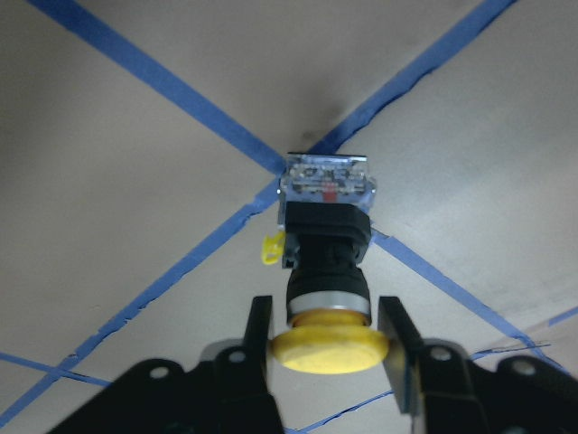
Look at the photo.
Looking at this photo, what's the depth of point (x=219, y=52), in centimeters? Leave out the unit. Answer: 15.1
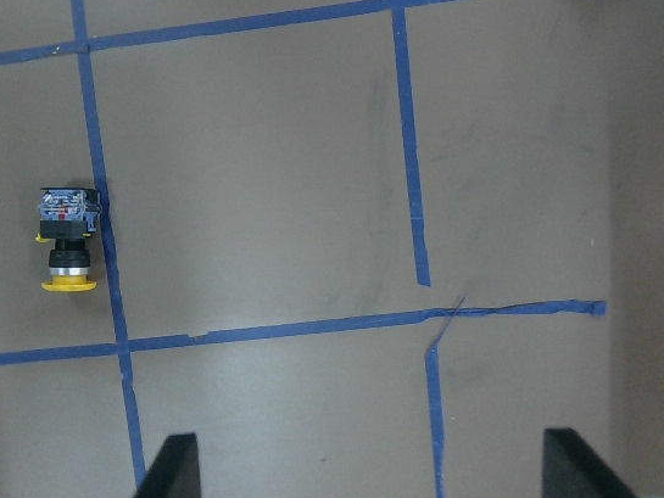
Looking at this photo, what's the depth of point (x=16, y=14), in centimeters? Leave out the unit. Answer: 43.1
